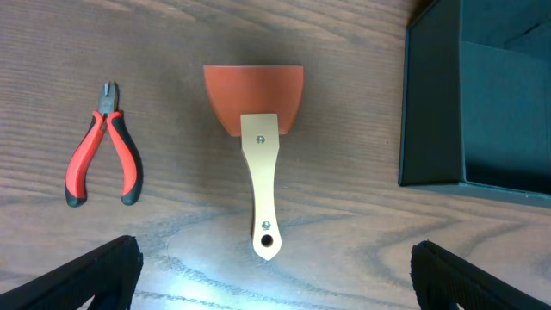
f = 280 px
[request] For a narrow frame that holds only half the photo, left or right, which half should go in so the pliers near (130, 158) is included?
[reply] left
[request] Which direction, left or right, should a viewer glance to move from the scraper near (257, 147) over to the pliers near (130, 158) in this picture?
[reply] left
